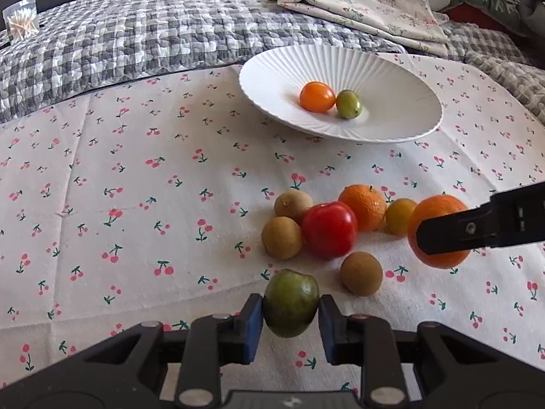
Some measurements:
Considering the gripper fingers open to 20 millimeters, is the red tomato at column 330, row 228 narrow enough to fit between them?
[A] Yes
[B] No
B
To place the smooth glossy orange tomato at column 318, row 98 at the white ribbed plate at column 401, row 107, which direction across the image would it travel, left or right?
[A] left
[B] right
B
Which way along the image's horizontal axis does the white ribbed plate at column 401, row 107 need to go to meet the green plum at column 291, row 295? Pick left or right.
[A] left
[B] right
A
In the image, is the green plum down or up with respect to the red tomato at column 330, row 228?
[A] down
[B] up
A
